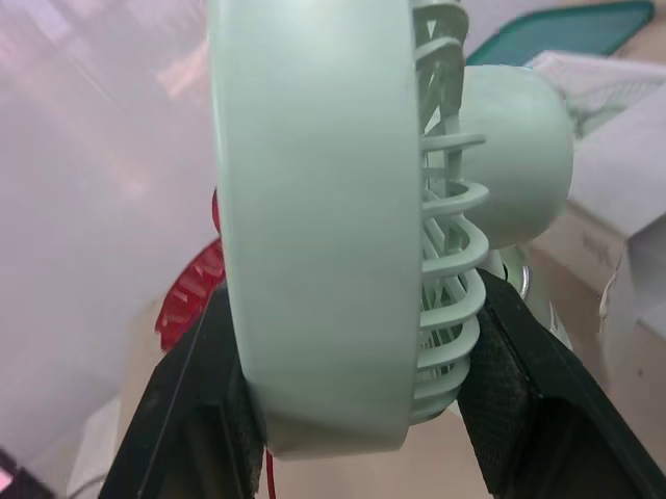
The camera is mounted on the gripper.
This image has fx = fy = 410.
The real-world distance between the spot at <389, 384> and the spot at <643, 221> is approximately 10 inches.
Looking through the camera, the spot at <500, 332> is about 3 inches away.
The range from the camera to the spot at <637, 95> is 13 inches.
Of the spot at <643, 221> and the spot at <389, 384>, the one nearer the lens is the spot at <389, 384>.
